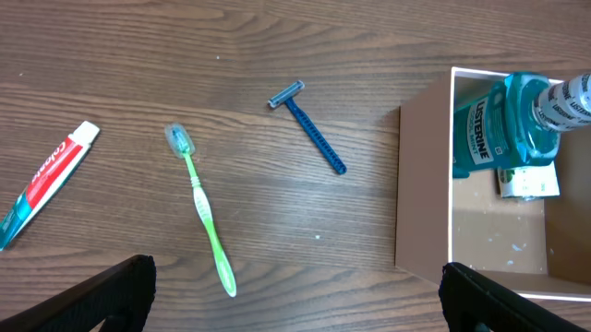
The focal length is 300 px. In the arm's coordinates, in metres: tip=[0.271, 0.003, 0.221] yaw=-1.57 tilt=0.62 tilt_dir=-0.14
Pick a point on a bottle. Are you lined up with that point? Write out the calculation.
Bottle: at (510, 124)
Spot straight below the gripper: (273, 231)
Error right in the image ≈ 0.172 m
Error up in the image ≈ 0.087 m
Image right, in the arm's axes = (cos(yaw), sin(yaw)) = (cos(-1.57), sin(-1.57)) = (0.001, -1.000)
Image up, in the arm's axes = (-sin(yaw), cos(yaw)) = (1.000, 0.001)
Move = error right × image right + error up × image up = 0.172 × (0.001, -1.000) + 0.087 × (1.000, 0.001) = (0.087, -0.172) m
New position = tip + move = (0.271, 0.003) + (0.087, -0.172) = (0.358, -0.169) m
Length of the move = √(0.087² + (-0.172)²) = 0.193 m
Lined up (within 0.02 m)? 0.193 ≥ 0.02, so no
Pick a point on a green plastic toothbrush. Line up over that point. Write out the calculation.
Green plastic toothbrush: at (177, 136)
Spot straight below the gripper: (273, 231)
Error right in the image ≈ -0.099 m
Error up in the image ≈ 0.093 m
Image right, in the arm's axes = (cos(yaw), sin(yaw)) = (cos(-1.57), sin(-1.57)) = (0.001, -1.000)
Image up, in the arm's axes = (-sin(yaw), cos(yaw)) = (1.000, 0.001)
Move = error right × image right + error up × image up = -0.099 × (0.001, -1.000) + 0.093 × (1.000, 0.001) = (0.093, 0.099) m
New position = tip + move = (0.271, 0.003) + (0.093, 0.099) = (0.364, 0.102) m
Length of the move = √(0.093² + 0.099²) = 0.136 m
Lined up before moving (within 0.02 m)? 0.136 ≥ 0.02, so no
